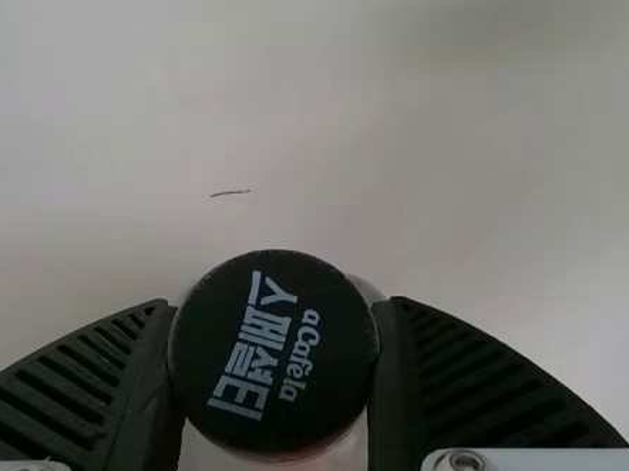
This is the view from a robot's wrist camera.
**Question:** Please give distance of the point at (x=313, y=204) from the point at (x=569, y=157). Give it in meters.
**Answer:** About 0.170m apart.

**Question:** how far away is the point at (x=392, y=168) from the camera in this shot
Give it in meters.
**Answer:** Looks like 0.343m.

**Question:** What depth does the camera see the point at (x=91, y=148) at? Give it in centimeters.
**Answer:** 33.1cm.

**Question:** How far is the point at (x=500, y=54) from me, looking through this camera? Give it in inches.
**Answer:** Depth: 15.0in.

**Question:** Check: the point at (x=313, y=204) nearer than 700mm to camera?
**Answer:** Yes.

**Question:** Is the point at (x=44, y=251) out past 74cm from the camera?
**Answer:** No.

